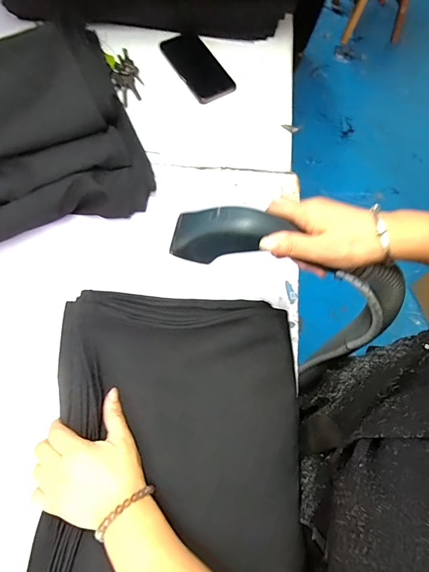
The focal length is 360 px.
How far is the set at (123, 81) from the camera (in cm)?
64.3
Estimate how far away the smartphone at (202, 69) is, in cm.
65.9
